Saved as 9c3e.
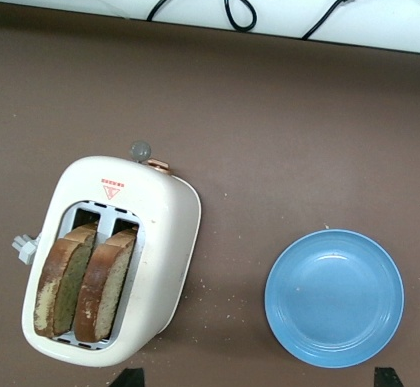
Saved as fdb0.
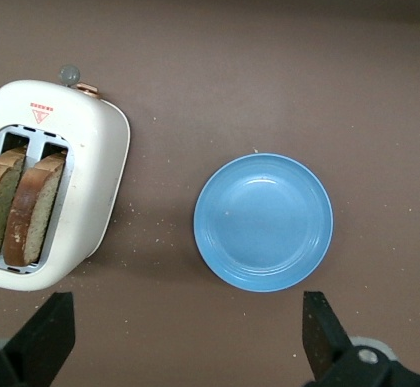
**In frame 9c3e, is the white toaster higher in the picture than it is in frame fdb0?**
No

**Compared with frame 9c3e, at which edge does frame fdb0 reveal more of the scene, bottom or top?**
Bottom

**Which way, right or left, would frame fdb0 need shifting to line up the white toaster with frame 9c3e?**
Right

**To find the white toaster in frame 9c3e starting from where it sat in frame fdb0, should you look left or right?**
Right

